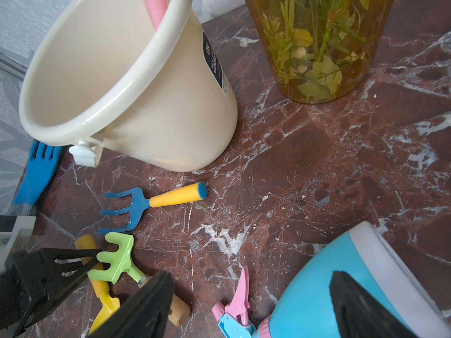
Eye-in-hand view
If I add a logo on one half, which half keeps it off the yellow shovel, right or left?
right
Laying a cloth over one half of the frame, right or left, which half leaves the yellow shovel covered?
left
